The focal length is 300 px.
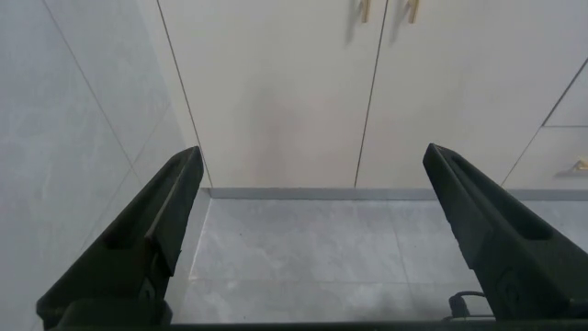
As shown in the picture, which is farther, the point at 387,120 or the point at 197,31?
the point at 387,120

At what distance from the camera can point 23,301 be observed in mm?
311

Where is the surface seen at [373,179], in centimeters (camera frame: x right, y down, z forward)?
(22.5, 3.3, 83.1)

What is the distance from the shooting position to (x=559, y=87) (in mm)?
644

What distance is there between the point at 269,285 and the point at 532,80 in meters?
0.761

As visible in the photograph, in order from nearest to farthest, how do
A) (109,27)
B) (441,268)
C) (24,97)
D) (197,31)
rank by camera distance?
(24,97) → (109,27) → (197,31) → (441,268)

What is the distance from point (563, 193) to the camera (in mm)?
924

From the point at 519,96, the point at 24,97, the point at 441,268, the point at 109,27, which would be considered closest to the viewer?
the point at 24,97

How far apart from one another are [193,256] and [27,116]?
57.7cm

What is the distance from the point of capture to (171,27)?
560 millimetres

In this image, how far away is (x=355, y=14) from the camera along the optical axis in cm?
54.1

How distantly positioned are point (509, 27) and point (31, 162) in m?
0.773

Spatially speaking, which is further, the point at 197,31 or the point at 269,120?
the point at 269,120

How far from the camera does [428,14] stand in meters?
0.540

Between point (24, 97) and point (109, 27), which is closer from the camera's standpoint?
point (24, 97)

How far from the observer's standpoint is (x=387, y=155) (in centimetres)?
77.1

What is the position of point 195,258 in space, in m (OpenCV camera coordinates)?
(-0.265, 0.248, 0.814)

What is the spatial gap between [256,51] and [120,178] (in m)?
0.339

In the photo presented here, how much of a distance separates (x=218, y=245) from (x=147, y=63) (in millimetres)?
509

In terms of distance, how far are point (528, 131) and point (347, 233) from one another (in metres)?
0.523

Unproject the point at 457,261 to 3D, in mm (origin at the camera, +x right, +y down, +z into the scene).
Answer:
(444, 252, 798)

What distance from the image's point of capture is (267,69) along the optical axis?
2.013 feet

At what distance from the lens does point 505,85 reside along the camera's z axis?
2.094 feet
